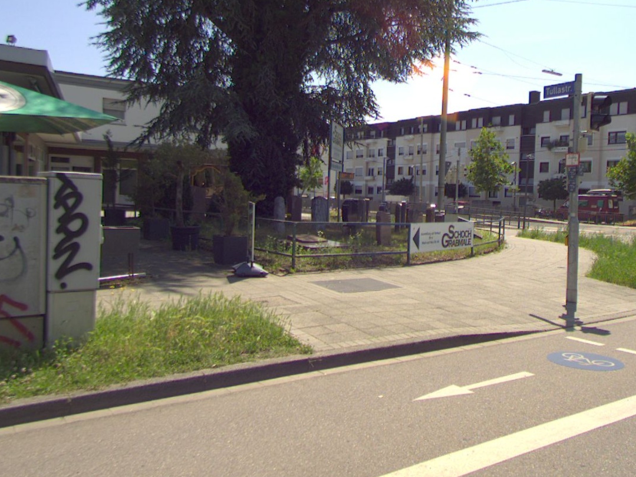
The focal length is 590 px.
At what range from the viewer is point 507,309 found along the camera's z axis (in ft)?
26.8

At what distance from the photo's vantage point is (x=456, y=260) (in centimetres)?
1277

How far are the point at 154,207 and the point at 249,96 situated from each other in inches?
246

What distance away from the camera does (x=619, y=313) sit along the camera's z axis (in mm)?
8489

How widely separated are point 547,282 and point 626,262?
2730 mm

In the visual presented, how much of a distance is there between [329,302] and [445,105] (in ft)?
70.6

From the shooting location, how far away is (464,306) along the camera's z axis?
8.02 metres

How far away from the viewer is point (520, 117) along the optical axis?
65.8 m

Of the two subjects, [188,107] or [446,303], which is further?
[188,107]

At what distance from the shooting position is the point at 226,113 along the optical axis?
17648 mm

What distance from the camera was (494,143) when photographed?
58.6 metres

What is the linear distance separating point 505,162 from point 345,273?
2165 inches

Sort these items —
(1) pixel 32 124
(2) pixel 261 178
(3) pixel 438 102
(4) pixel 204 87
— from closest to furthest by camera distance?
(1) pixel 32 124, (4) pixel 204 87, (2) pixel 261 178, (3) pixel 438 102

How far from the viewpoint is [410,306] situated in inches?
308

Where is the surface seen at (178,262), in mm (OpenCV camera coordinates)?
(-2471, 405, 10652)

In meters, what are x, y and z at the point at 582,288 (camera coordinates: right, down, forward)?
(4.71, 0.87, 10.17)

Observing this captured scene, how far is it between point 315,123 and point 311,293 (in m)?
12.7

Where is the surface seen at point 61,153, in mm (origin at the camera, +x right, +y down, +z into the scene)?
(-13740, -4467, 32427)

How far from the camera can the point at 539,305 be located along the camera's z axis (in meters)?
8.58

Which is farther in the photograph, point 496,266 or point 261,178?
point 261,178

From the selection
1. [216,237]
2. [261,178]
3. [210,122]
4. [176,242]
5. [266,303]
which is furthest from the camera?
[261,178]

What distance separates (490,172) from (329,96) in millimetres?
43233

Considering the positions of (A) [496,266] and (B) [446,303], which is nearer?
(B) [446,303]
